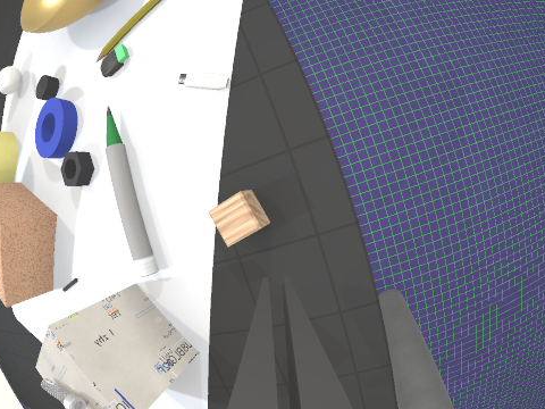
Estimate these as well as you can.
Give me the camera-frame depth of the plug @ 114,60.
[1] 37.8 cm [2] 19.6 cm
[2]
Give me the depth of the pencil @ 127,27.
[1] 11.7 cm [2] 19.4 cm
[2]
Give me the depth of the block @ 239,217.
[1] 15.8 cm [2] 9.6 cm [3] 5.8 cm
[1]
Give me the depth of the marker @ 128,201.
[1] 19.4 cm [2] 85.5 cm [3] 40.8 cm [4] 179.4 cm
[1]
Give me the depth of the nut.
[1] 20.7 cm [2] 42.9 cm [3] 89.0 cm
[1]
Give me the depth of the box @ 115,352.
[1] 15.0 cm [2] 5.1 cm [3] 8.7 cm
[1]
